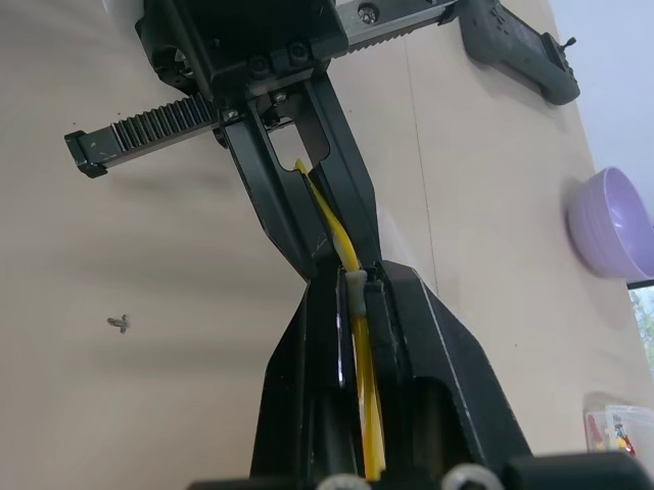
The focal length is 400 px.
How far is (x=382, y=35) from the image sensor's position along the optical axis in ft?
0.38

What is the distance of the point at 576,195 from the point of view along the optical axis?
0.48m

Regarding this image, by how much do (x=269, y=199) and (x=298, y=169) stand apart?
12 mm

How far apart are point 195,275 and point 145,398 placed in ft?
0.19

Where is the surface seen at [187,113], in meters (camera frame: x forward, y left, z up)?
(0.129, 0.043, 0.042)

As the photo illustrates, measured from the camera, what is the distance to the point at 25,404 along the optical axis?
14.7 centimetres

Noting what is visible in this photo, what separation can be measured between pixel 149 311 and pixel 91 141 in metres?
0.08

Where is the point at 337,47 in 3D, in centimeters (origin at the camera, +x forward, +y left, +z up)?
(11.0, -0.5, 5.4)

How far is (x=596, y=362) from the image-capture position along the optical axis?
396 mm

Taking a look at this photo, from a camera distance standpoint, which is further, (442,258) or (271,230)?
(442,258)

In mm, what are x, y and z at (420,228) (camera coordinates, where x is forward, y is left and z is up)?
(302, -75, 12)

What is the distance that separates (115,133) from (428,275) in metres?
0.23

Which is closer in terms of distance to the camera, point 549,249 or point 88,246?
point 88,246

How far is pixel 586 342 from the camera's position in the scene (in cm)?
39.7

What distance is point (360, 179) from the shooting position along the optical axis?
12.2cm

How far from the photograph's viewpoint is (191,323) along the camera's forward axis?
7.38 inches

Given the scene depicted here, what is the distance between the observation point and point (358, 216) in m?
0.12

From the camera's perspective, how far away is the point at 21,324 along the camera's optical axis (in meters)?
0.15

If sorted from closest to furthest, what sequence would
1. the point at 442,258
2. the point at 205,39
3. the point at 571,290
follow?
the point at 205,39 → the point at 442,258 → the point at 571,290

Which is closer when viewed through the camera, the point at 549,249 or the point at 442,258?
the point at 442,258

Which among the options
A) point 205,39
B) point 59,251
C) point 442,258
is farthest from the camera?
point 442,258

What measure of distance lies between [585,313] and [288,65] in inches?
17.14

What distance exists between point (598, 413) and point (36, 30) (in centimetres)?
50.1
